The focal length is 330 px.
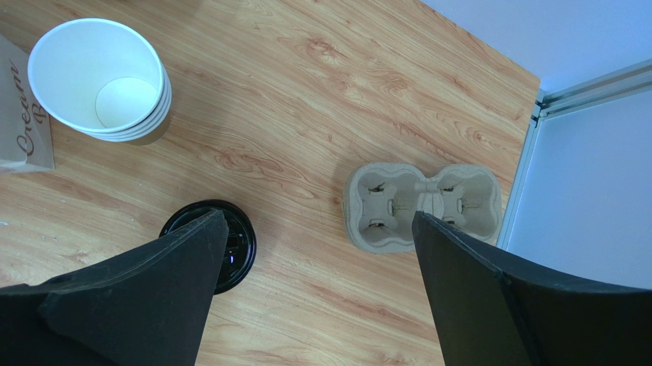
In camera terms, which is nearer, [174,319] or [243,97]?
[174,319]

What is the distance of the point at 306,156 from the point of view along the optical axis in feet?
1.390

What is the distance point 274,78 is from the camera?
420mm

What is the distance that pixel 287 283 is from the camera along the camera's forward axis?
40.3 cm

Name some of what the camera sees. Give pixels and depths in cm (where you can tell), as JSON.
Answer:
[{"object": "black lids", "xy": [241, 251], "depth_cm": 31.8}, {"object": "spare cup carrier", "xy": [423, 204]}]

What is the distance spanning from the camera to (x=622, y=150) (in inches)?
17.87

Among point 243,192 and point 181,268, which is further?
point 243,192

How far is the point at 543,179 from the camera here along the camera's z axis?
0.546 metres

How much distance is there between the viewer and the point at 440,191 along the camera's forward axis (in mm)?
443

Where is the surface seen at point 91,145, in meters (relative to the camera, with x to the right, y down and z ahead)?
(-0.250, -0.039, 0.354)

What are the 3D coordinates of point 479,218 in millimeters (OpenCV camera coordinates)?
(210, 50, 437)

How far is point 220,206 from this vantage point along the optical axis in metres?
0.313

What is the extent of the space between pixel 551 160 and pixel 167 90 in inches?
23.09

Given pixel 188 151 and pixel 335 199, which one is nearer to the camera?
pixel 188 151

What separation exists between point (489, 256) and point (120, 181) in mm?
380

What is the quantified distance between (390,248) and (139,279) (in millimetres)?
325

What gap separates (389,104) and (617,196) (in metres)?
0.328

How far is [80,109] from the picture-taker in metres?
0.287
